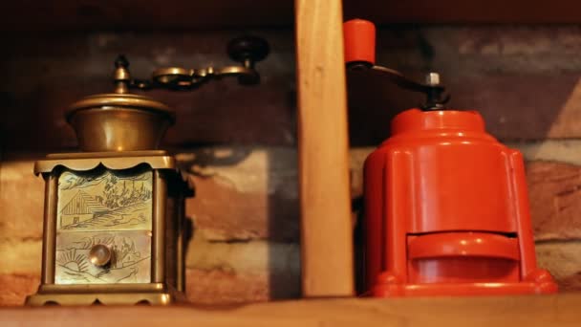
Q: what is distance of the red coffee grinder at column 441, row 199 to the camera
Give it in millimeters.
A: 740 mm
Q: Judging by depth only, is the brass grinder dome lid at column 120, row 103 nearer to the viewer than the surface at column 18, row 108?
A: yes
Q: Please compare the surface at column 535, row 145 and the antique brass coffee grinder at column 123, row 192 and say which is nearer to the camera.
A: the antique brass coffee grinder at column 123, row 192
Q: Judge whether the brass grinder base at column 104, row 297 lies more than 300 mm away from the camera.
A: yes
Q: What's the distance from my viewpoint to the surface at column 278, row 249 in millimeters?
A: 884 mm
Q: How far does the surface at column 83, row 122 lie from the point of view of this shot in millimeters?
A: 812 mm
